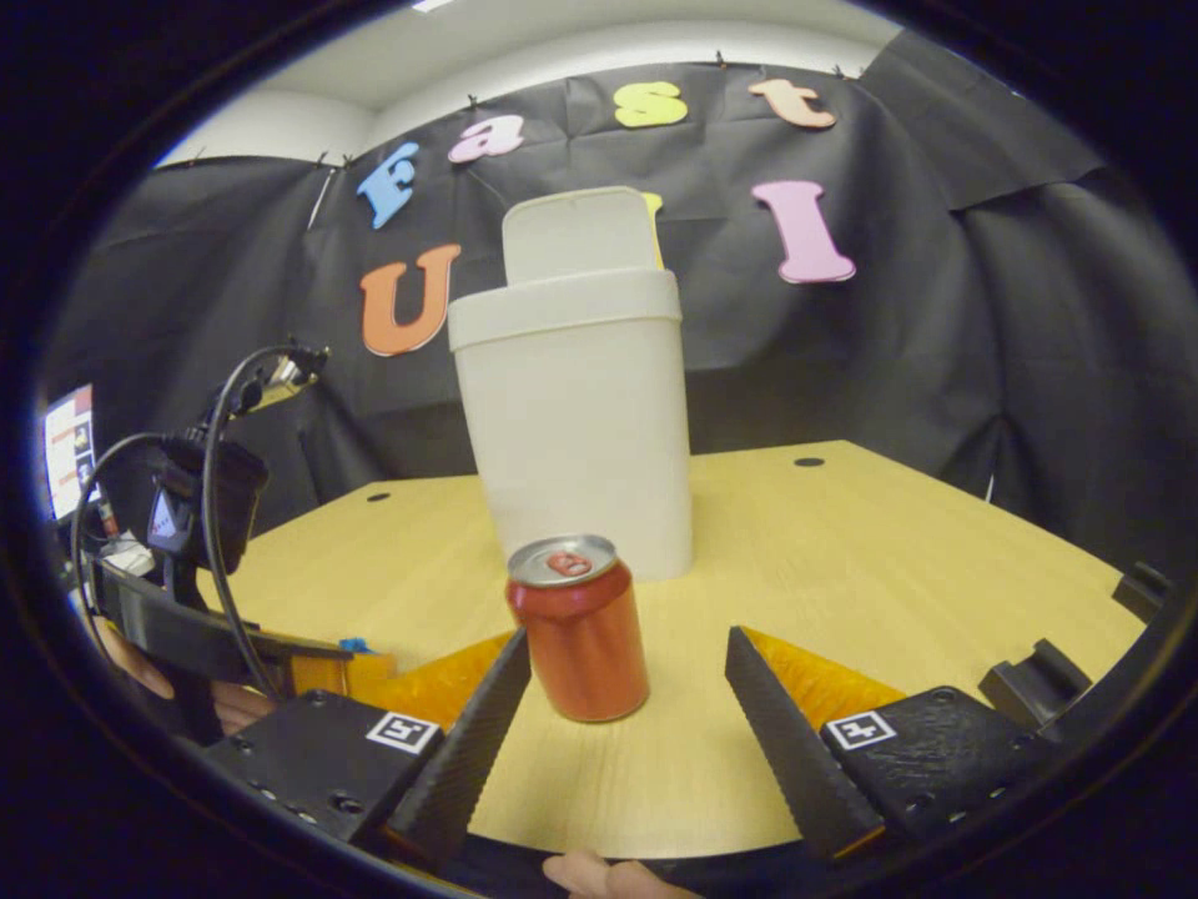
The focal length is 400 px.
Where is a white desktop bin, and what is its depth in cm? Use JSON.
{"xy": [562, 341], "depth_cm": 28.8}
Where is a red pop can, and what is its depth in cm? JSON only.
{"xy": [568, 591], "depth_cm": 15.6}
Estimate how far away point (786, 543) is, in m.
0.38
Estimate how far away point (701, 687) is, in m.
0.20
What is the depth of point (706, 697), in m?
0.19
